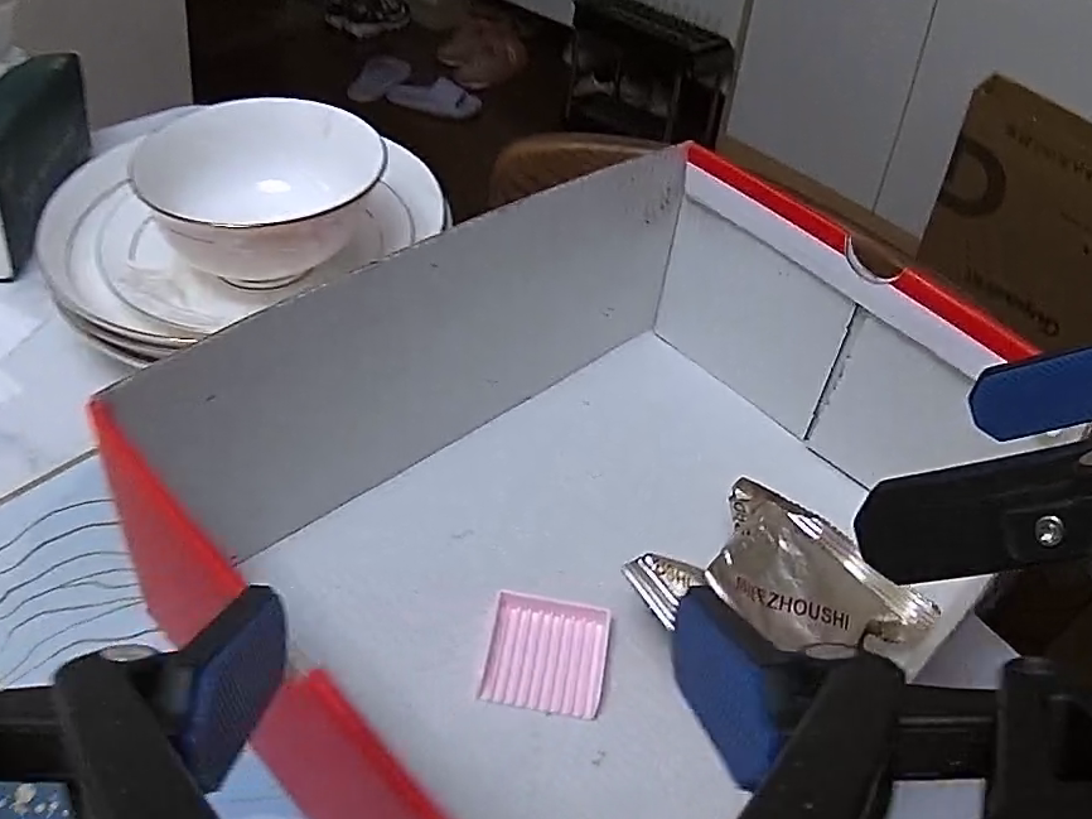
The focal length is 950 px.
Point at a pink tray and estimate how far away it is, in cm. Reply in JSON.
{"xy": [550, 651], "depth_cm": 33.1}
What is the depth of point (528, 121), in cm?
228.0
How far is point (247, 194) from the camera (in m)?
0.443
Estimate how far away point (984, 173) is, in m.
1.519
